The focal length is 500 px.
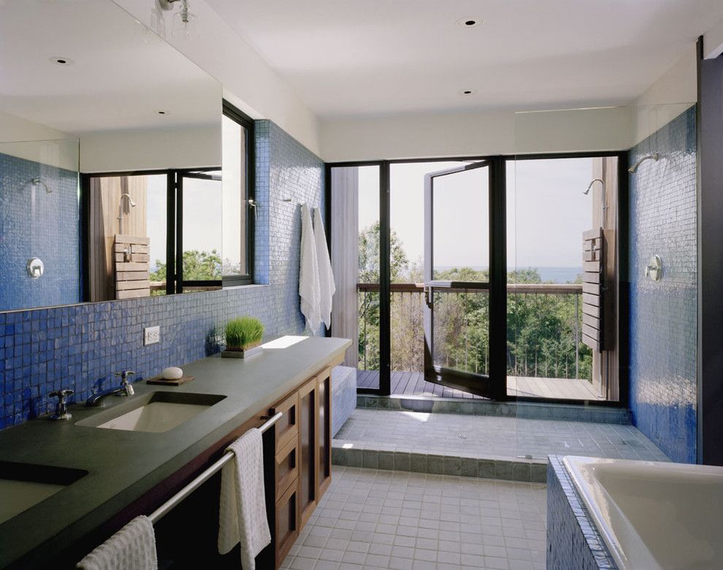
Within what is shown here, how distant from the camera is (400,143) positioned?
4.40 metres

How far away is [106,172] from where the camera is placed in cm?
172

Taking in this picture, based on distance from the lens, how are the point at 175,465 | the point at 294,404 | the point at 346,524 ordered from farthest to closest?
the point at 346,524 → the point at 294,404 → the point at 175,465

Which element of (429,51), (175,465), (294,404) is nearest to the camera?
(175,465)

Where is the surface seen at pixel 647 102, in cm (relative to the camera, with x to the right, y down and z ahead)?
(215, -137, 374)

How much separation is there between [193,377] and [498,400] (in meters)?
3.02

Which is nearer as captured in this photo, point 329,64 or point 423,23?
point 423,23

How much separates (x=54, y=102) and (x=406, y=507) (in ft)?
8.24

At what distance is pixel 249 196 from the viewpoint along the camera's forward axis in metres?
3.38

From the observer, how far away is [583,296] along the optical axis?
9.78ft

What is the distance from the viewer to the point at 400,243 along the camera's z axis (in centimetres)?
468

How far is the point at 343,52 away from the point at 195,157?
131 centimetres

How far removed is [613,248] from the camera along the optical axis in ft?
9.60

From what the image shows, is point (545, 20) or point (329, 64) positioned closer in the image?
point (545, 20)

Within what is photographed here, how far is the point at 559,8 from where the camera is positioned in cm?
254

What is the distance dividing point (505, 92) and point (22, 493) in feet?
12.4

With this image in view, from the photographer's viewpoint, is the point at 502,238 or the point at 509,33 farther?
the point at 502,238

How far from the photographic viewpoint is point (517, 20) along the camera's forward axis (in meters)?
2.67

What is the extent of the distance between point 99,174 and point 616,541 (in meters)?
2.02

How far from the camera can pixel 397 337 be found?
4898mm

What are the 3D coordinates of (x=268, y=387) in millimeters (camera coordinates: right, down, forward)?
(-351, 387, 1878)

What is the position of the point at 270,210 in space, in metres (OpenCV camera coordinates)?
(-0.61, -0.50, 3.36)

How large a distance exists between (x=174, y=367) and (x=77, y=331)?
53 centimetres
